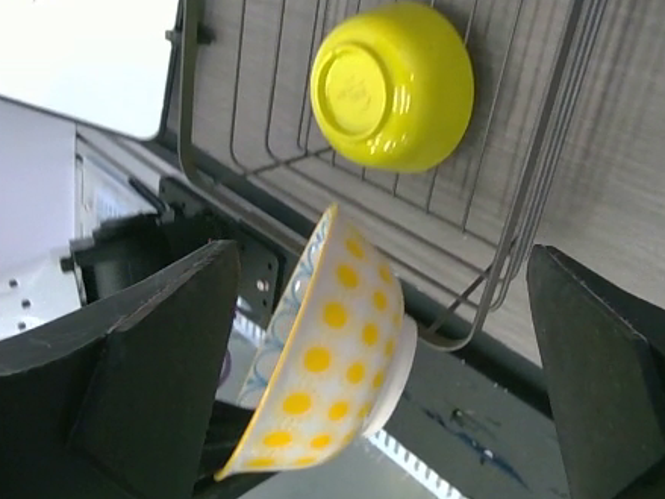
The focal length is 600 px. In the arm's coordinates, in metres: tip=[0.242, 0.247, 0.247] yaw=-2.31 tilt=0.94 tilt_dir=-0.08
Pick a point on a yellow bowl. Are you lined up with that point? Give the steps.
Yellow bowl: at (391, 70)
Spot straight below the gripper: (656, 152)
Offset right in the picture: about -0.128 m
Offset up in the picture: about 0.043 m
Picture right, in the arm's axes = (cos(yaw), sin(yaw)) = (cos(-2.31), sin(-2.31)) = (-0.674, -0.739)
Picture up, in the arm's axes = (-sin(yaw), cos(yaw)) = (0.739, -0.674)
Move = offset right * picture right + offset up * picture up = -0.128 * (-0.674, -0.739) + 0.043 * (0.739, -0.674) = (0.118, 0.066) m
Target = tip + move = (0.242, 0.247) + (0.118, 0.066) = (0.360, 0.313) m
Length of the move = sqrt(0.118^2 + 0.066^2) = 0.135 m
Lined up (within 0.02 m)? 0.135 >= 0.02, so no
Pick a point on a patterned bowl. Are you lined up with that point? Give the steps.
Patterned bowl: at (334, 358)
Spot straight below the gripper: (656, 152)
Offset right in the picture: about -0.046 m
Offset up in the picture: about -0.056 m
Picture right, in the arm's axes = (cos(yaw), sin(yaw)) = (cos(-2.31), sin(-2.31)) = (-0.674, -0.739)
Picture up, in the arm's axes = (-sin(yaw), cos(yaw)) = (0.739, -0.674)
Move = offset right * picture right + offset up * picture up = -0.046 * (-0.674, -0.739) + (-0.056) * (0.739, -0.674) = (-0.010, 0.072) m
Target = tip + move = (0.242, 0.247) + (-0.010, 0.072) = (0.232, 0.319) m
Length of the move = sqrt((-0.010)^2 + 0.072^2) = 0.073 m
Lined up (within 0.02 m)? 0.073 >= 0.02, so no
